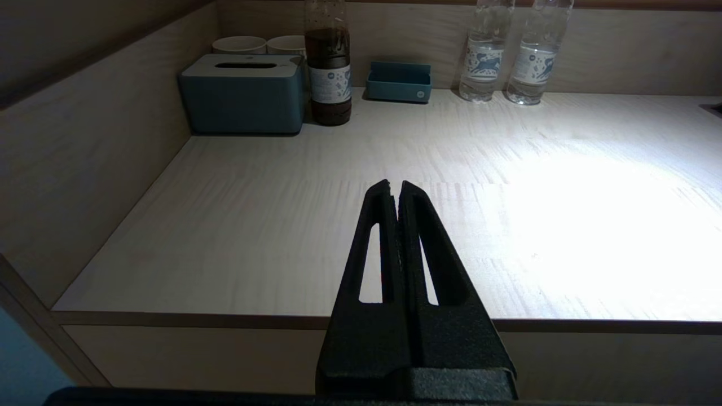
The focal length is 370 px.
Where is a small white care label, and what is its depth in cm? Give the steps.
Position in the image: (329, 79)
Edge pixels: (311, 85), (350, 83)
Span in pixels = sqrt((350 - 311)**2 + (85 - 83)**2) = 39 px
Real span ~ 5.9 cm
Distance from the camera = focal length * real span / span in pixels = 370 * 5.9 / 39 = 56.0 cm
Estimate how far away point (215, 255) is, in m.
0.361
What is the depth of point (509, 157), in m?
0.521
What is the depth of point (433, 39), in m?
0.665
